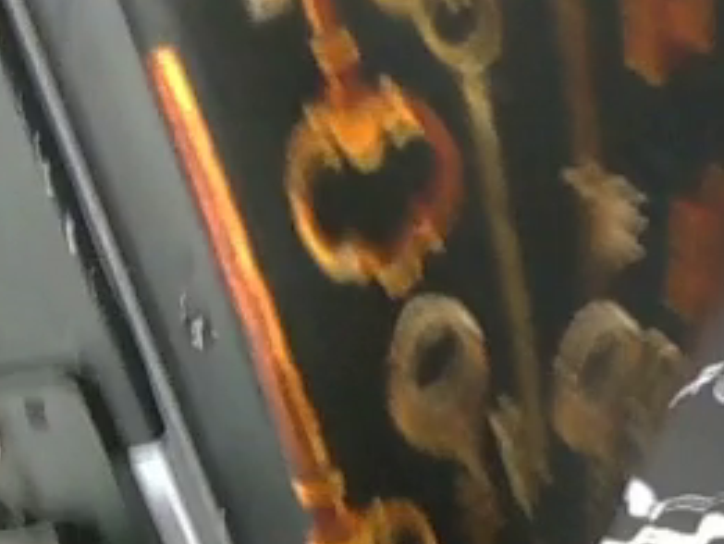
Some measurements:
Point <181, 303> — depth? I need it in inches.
12.7 inches.

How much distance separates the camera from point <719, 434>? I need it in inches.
12.0 inches.

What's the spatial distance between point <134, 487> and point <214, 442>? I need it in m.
0.027 metres.

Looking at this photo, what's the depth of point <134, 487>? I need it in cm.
33.4 centimetres.

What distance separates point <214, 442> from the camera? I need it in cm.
34.0 centimetres.

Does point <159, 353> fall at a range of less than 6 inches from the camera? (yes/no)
No.

